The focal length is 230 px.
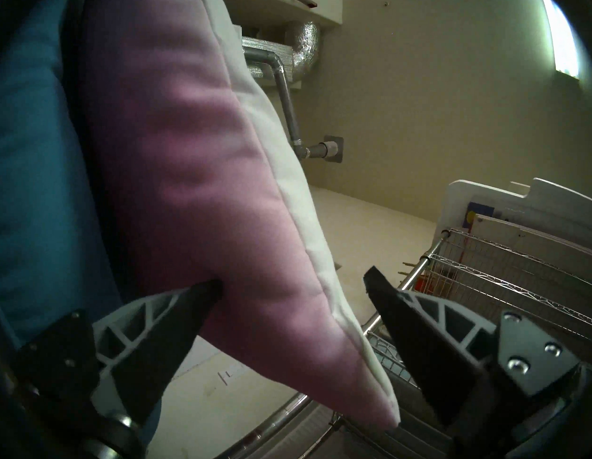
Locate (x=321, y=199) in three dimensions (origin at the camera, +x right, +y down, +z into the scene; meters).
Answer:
(0.288, -0.333, 2.535)

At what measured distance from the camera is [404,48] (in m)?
1.658

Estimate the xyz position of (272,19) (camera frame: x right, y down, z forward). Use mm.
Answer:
(-218, -1942, 1821)

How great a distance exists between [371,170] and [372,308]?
5.118 ft

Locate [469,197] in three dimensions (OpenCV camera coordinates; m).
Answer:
(0.645, -0.117, 0.786)

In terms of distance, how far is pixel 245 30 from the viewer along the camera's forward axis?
6.559 feet

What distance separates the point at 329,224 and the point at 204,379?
1.482 meters

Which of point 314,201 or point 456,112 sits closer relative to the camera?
point 456,112

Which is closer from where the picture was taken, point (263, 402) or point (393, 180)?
point (263, 402)

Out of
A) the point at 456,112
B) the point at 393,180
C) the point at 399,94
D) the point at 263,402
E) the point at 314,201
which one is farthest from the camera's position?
the point at 314,201

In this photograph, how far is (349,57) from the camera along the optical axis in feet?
6.644

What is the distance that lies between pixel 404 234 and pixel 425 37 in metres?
1.613

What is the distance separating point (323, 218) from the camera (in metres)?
2.127

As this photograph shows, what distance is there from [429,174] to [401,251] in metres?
0.797

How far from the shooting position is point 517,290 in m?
0.500

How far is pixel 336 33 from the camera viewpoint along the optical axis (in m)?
2.007

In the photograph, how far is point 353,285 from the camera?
1.325 metres

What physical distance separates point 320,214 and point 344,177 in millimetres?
666

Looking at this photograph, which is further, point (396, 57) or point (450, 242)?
point (396, 57)

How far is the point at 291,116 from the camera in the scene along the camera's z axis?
201.0cm

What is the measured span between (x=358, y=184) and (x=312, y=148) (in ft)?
2.047

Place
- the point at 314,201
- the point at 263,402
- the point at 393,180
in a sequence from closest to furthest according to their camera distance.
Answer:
1. the point at 263,402
2. the point at 393,180
3. the point at 314,201

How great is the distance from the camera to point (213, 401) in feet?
2.503
